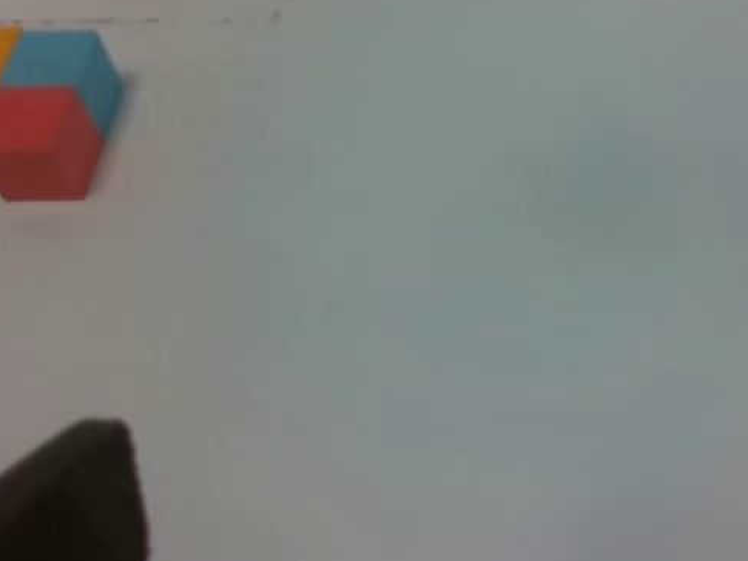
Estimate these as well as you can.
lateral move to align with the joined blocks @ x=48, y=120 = left by 8.0in
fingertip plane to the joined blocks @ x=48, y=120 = 12.8in
